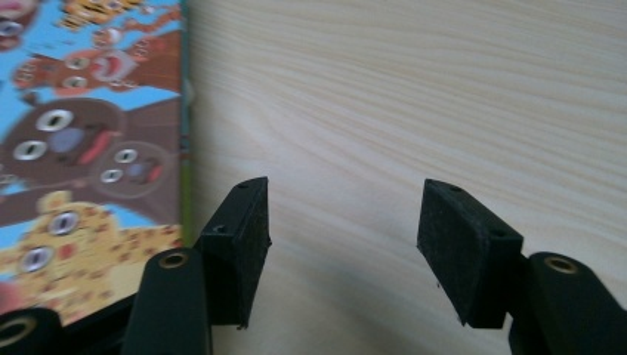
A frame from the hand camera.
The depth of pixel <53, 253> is 11 cm.
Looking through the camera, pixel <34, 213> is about 12 cm away.
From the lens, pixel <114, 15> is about 18 cm away.
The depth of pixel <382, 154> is 16 cm.
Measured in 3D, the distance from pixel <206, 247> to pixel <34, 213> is 9 cm.
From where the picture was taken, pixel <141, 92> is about 15 cm away.
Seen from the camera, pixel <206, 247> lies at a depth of 7 cm.
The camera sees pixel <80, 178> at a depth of 12 cm.
